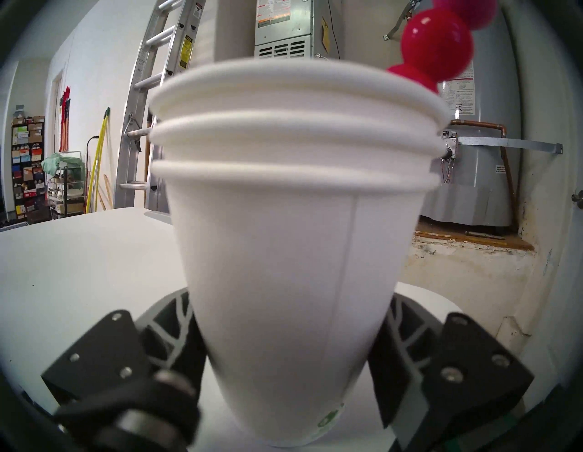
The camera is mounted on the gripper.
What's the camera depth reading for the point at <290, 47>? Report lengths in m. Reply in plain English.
I'd say 1.063 m.
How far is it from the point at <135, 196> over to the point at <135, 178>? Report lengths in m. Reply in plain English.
Around 0.364 m.
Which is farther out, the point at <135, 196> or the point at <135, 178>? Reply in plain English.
The point at <135, 196>, I'd say.
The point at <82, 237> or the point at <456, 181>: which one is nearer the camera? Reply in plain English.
the point at <82, 237>
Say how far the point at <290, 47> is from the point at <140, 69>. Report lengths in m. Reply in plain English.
Straight line: 0.934 m.
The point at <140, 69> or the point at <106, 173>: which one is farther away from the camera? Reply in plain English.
The more distant is the point at <106, 173>.
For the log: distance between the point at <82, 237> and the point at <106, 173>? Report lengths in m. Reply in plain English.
The distance is about 2.358 m.
